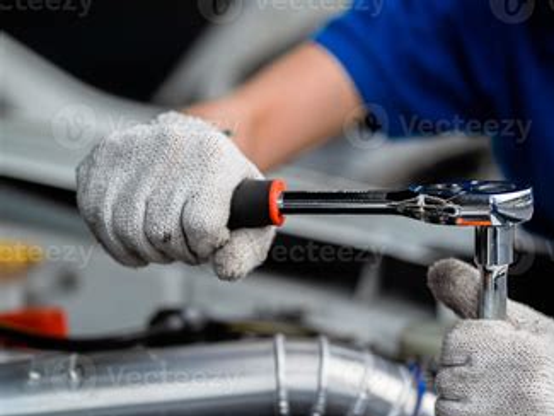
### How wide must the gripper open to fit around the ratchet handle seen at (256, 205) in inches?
My estimate is 1.2 inches.

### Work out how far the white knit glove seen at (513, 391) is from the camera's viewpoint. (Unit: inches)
Its depth is about 31.5 inches.

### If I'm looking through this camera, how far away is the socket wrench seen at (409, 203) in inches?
Maybe 32.8 inches.

